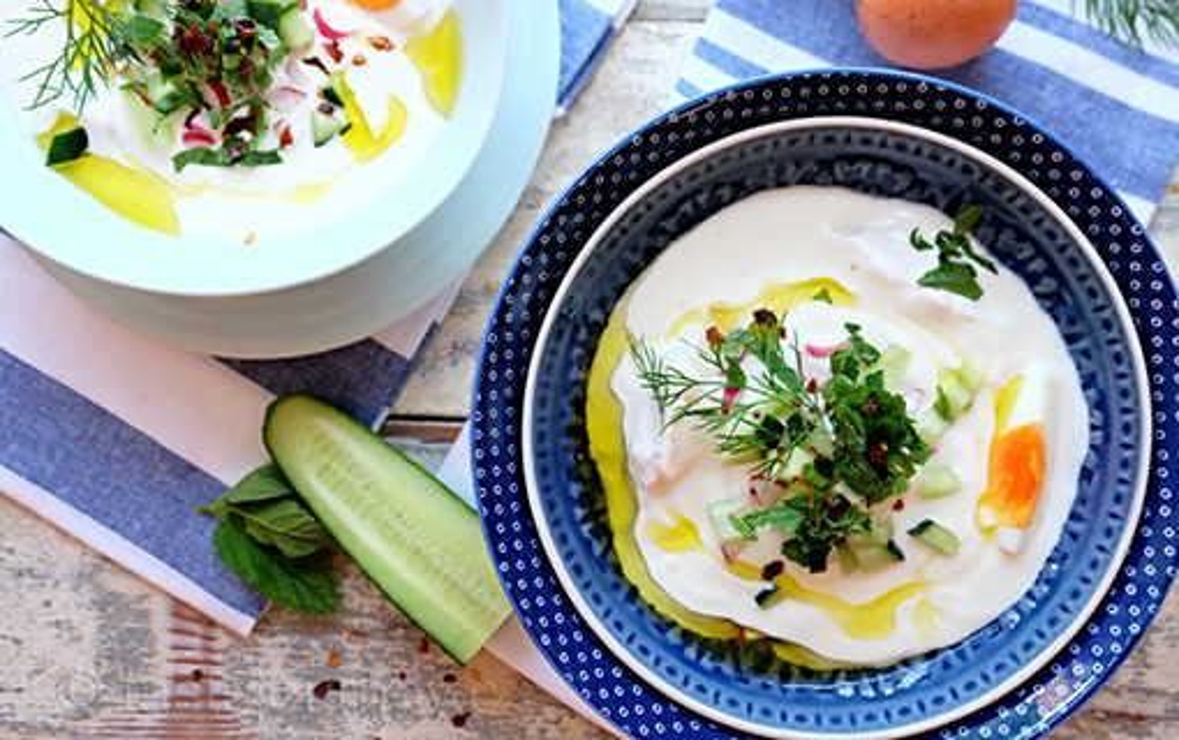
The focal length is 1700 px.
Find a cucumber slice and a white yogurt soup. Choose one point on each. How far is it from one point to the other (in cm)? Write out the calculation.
Cucumber slice: pixel (391, 521), depth ~ 58.7 cm
White yogurt soup: pixel (796, 465), depth ~ 53.4 cm
Difference in the image plane ~ 13.5 cm
Depth difference = 58.7 - 53.4 = 5.3 cm
Total distance = sqrt(difference in the image plane**2 + depth difference**2) = sqrt(13.5**2 + 5.3**2) = 14.5 cm
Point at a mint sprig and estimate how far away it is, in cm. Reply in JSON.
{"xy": [273, 542], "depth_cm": 58.6}
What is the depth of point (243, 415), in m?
0.598
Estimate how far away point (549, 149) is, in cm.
59.4
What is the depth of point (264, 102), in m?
0.563
